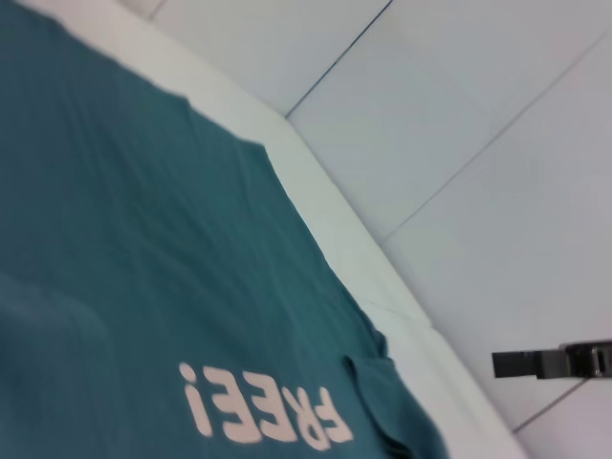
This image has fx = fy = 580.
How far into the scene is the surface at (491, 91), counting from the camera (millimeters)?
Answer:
963 mm
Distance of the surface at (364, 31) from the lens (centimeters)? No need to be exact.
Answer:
115 cm
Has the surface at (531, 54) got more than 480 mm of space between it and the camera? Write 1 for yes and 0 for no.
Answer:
1
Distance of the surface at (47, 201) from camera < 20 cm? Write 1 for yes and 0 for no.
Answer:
0
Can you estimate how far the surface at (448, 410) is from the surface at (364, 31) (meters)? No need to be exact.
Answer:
0.77 m
